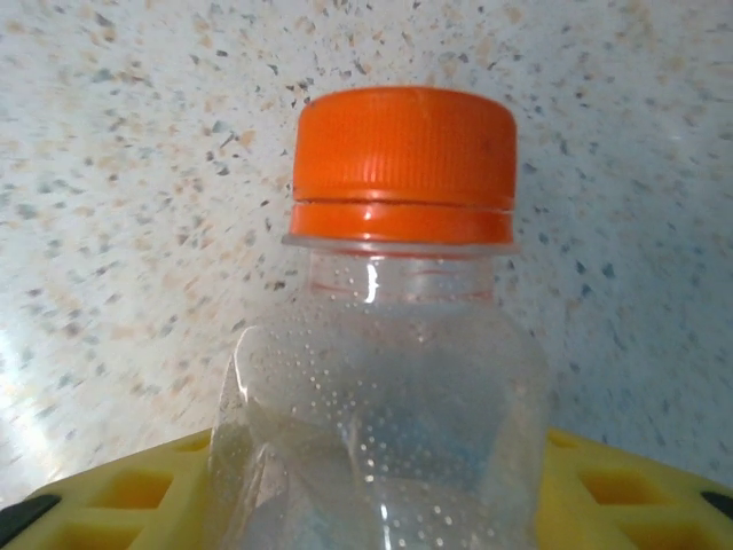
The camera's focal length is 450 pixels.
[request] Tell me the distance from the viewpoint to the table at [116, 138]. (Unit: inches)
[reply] Roughly 4.1 inches from the viewpoint.
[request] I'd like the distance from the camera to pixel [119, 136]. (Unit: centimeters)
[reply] Looks like 10.4 centimeters.
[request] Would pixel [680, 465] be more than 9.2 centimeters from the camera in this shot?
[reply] Yes
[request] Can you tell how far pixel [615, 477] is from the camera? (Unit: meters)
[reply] Close to 0.070 meters.
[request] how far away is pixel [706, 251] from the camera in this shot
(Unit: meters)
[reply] That's 0.133 meters.
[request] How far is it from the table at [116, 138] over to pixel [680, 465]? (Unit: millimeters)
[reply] 186 millimeters
